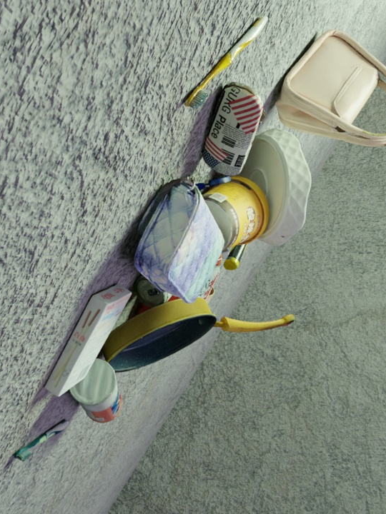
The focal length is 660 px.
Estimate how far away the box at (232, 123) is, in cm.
90.4
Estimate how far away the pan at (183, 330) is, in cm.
111.1
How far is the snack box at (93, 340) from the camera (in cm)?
90.9
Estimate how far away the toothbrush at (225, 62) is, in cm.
79.1
